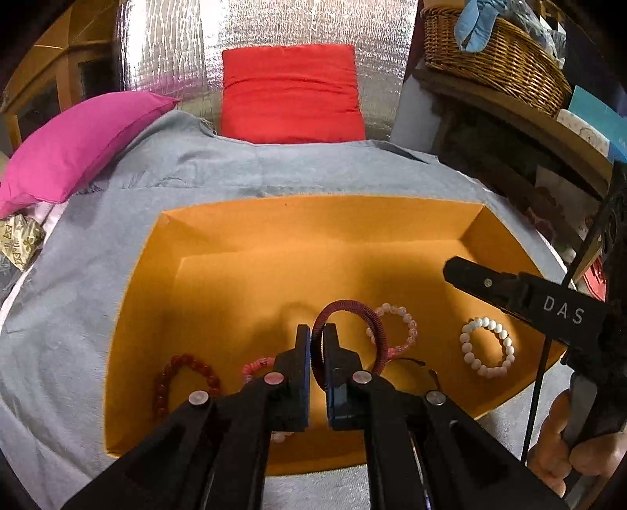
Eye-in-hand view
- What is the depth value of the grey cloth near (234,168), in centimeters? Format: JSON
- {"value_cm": 36.0}
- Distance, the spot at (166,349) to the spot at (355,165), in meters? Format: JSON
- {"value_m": 0.400}
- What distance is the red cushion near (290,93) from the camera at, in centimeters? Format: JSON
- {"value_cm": 51.8}
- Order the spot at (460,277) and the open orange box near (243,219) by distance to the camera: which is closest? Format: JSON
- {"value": "spot at (460,277)"}
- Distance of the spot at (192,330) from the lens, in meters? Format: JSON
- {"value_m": 0.178}
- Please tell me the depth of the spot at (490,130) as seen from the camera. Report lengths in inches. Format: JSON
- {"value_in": 25.1}
